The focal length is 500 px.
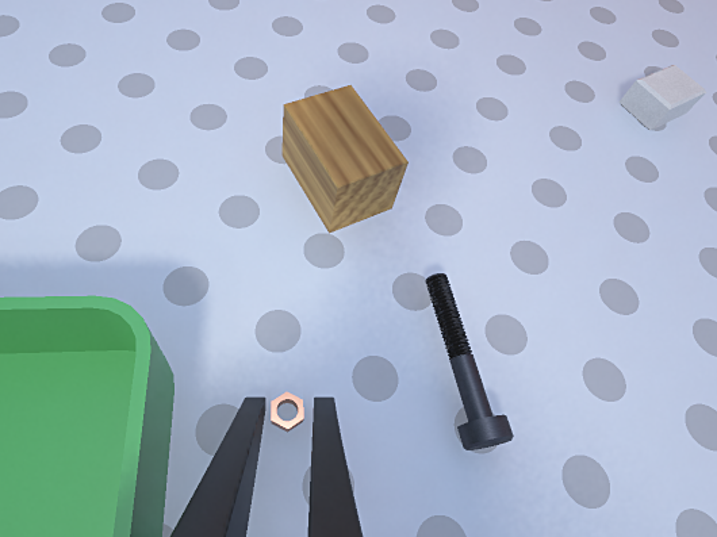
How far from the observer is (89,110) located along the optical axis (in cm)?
19.9

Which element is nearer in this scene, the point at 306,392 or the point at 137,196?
the point at 306,392

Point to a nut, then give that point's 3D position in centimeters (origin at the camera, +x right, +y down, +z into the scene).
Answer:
(279, 403), at (-2.4, 4.1, 15.1)

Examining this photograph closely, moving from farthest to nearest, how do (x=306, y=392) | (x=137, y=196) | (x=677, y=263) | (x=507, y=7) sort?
1. (x=507, y=7)
2. (x=677, y=263)
3. (x=137, y=196)
4. (x=306, y=392)

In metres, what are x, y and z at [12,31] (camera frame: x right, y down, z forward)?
(-0.155, -0.106, 0.214)

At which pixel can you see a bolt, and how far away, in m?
(466, 372), 0.157 m

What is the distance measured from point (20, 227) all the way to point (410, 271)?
0.458 ft

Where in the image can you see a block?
[341,157]

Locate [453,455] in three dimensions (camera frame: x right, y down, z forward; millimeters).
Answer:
(29, 57, 155)

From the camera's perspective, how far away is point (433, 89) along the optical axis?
0.235m

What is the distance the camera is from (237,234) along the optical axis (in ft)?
0.595

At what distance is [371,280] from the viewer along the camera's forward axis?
181mm

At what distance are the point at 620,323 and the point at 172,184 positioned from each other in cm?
17.5

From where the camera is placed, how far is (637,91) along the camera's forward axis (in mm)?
238

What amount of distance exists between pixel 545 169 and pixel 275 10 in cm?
15.3

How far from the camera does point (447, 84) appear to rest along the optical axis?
0.782 ft

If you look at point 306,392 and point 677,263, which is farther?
point 677,263

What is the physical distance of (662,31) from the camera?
0.285 metres

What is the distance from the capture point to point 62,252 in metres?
0.168

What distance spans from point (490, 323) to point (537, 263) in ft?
0.115
